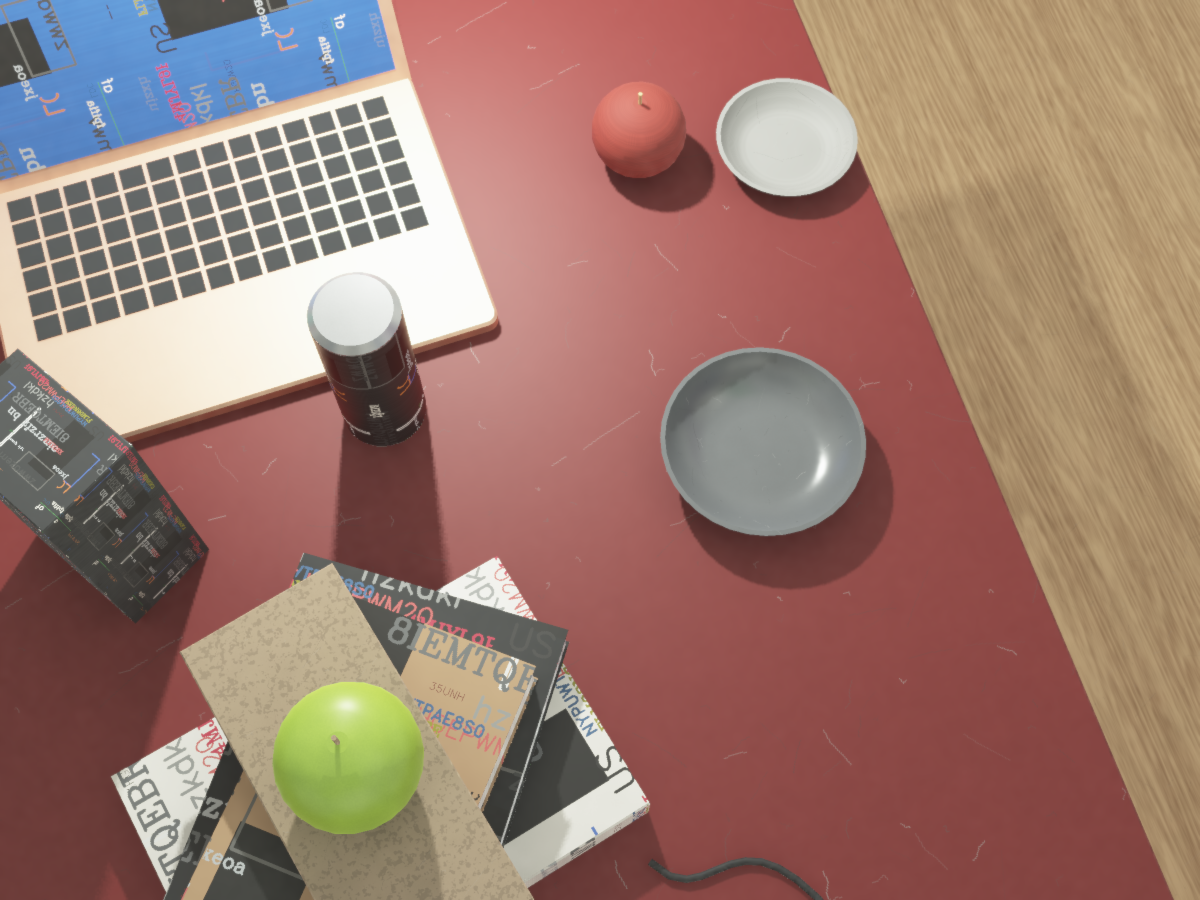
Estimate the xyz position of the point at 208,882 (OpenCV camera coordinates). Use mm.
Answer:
(-199, 220, 740)

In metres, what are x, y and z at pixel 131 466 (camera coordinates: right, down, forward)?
(-0.244, 0.009, 0.758)

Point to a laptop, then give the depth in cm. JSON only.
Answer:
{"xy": [213, 197], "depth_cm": 98.1}

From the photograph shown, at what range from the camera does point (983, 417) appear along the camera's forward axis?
181.0 cm

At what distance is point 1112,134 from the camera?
1.977 metres

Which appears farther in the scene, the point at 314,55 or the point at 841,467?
the point at 314,55

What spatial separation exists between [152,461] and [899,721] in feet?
1.596

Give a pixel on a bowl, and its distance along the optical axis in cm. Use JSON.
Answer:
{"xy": [786, 137], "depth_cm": 101.0}

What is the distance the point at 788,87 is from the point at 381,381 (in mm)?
377

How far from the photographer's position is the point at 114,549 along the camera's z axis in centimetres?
79.8

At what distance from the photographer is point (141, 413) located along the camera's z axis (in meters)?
0.917

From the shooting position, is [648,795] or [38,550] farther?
[38,550]

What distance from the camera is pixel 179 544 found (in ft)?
2.812

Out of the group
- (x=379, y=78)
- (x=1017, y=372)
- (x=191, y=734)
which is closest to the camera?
(x=191, y=734)

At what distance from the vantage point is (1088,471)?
178.1cm

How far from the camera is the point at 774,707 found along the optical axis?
2.807 feet

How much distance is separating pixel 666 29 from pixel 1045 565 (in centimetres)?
94.4

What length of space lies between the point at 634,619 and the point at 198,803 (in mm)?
270

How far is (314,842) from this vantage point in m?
0.725
